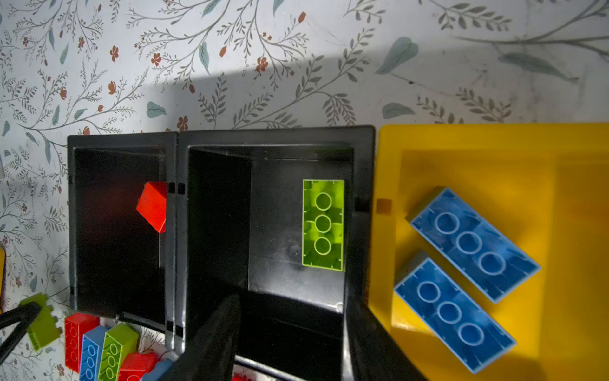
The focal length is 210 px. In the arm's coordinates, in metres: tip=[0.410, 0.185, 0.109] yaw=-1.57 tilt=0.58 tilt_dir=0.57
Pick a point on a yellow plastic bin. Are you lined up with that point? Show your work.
Yellow plastic bin: at (461, 138)
Going straight down, the gripper lands at: (327, 259)
Error right in the image ≈ 0.066 m
Error up in the image ≈ 0.070 m
Image right, in the arm's axes = (cos(yaw), sin(yaw)) = (cos(-1.57), sin(-1.57)) = (0.001, -1.000)
Image up, in the arm's axes = (-sin(yaw), cos(yaw)) = (1.000, 0.001)
Move = error right · image right + error up · image up = 0.066 · (0.001, -1.000) + 0.070 · (1.000, 0.001) = (0.070, -0.066) m
Goal = tip + move = (0.410, 0.185) + (0.070, -0.066) = (0.480, 0.119) m
Length of the move = √(0.070² + (-0.066)²) = 0.096 m
Lined up (within 0.02 m)? 0.096 ≥ 0.02, so no
